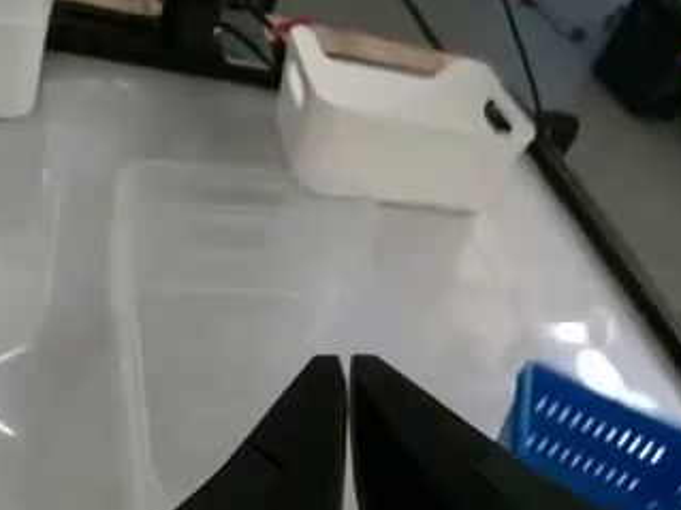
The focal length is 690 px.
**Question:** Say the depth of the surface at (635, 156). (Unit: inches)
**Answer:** Its depth is about 117.0 inches.

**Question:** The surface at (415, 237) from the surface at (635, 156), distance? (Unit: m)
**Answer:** Roughly 2.708 meters in a straight line.

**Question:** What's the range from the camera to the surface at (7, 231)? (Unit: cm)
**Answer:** The camera is 41.8 centimeters from the surface at (7, 231).

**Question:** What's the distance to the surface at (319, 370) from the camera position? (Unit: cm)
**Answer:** Its depth is about 9.9 centimeters.

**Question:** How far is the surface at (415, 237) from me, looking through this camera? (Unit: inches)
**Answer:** That's 21.9 inches.

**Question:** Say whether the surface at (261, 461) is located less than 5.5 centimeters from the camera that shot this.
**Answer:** nope

